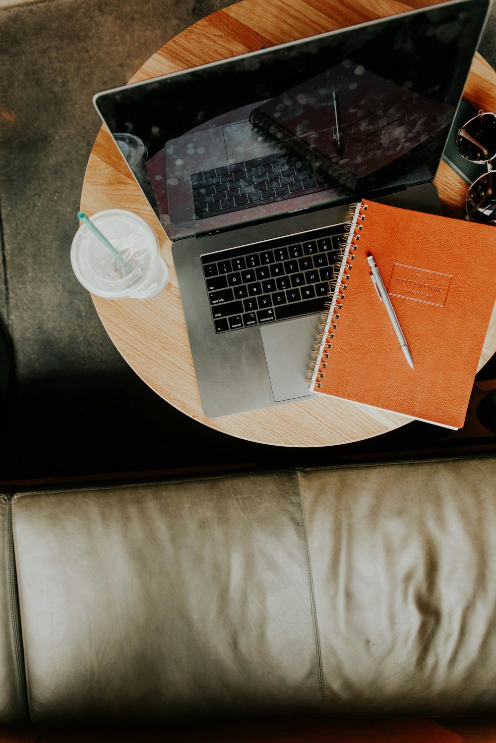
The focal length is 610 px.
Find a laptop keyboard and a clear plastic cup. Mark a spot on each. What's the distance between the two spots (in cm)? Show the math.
Laptop keyboard: pixel (271, 279), depth ≈ 81.5 cm
Clear plastic cup: pixel (111, 268), depth ≈ 75.6 cm
Gap across the image ≈ 20.0 cm
Depth gap = 81.5 − 75.6 = 5.9 cm
Straight-line distance = √(gap across the image² + depth gap²) = √(20.0² + 5.9²) = 20.9 cm
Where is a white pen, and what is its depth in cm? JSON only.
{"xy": [389, 308], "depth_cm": 76.8}
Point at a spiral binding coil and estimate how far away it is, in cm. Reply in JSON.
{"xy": [335, 293], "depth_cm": 78.4}
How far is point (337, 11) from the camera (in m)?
0.813
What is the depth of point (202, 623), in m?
0.907
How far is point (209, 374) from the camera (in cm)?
82.1
